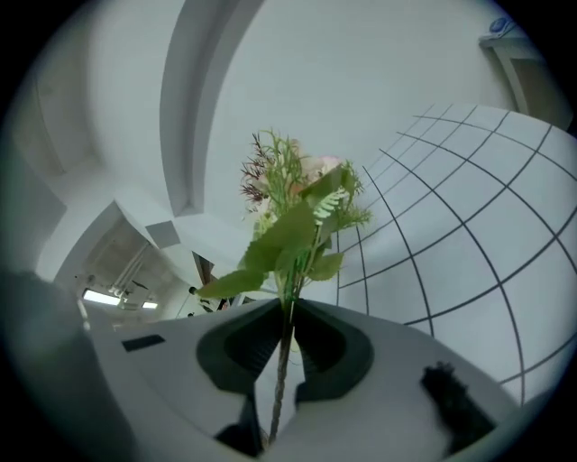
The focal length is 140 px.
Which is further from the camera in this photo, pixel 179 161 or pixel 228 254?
pixel 228 254

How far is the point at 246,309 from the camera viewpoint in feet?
0.275

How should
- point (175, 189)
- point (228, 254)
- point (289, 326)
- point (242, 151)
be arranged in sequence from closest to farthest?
point (289, 326), point (242, 151), point (175, 189), point (228, 254)

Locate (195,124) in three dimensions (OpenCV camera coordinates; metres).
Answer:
(-0.442, -0.496, 0.461)

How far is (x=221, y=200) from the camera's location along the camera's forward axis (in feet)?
2.602

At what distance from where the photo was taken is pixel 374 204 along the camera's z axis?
8.87 inches

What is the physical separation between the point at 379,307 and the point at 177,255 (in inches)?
102.38

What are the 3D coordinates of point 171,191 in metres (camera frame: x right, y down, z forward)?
(-0.718, -0.241, 0.656)

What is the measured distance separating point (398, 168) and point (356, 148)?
0.271m

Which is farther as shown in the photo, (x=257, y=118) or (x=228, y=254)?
(x=228, y=254)

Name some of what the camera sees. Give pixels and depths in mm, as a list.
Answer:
- flowers (298, 212): 103 mm

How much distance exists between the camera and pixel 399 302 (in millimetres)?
108

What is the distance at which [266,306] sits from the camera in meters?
0.091

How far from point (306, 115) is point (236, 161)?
1.214 ft

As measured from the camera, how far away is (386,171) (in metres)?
0.234

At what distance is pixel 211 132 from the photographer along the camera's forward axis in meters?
0.481

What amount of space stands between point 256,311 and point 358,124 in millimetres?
543

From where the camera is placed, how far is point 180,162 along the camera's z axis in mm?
599
